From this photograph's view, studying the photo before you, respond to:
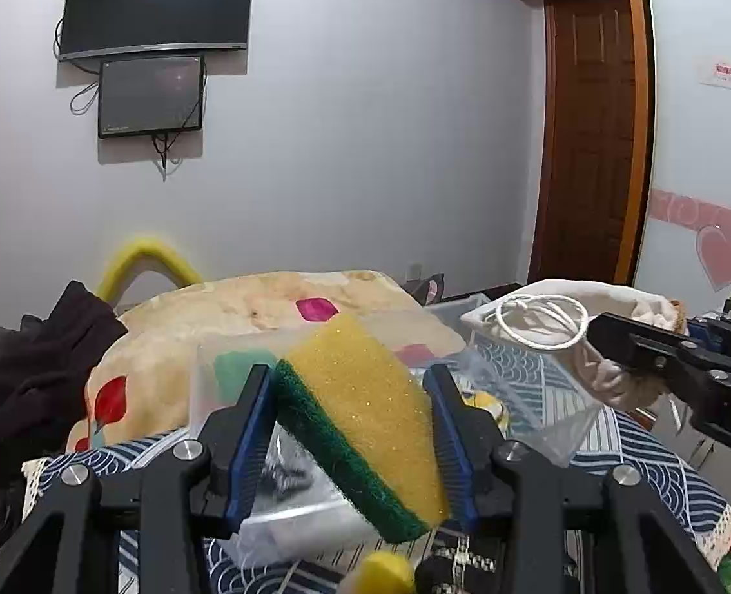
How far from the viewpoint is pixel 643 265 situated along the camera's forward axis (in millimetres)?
1155

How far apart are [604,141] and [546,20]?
0.864 metres

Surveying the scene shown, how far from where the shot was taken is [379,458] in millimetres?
96

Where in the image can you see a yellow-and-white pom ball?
(375, 591)

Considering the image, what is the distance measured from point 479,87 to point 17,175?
2187mm

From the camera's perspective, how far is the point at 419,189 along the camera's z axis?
187.7 centimetres

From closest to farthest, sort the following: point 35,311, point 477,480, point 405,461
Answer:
point 477,480 < point 405,461 < point 35,311

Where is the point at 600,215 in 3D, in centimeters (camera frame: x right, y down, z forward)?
(127.0, -42.2, 183.5)

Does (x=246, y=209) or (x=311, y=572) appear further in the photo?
(x=246, y=209)

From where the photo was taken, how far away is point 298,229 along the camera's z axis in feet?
5.436

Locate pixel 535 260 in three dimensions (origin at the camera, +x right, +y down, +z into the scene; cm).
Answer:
(106.6, -21.6, 232.2)

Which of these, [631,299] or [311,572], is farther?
[311,572]

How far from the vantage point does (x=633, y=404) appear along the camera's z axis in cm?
13.2

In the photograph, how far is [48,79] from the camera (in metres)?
0.926

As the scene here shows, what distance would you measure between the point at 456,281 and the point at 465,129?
2.787 feet

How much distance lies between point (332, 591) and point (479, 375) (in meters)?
0.235

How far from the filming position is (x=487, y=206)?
84.29 inches

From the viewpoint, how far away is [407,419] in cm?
10.5
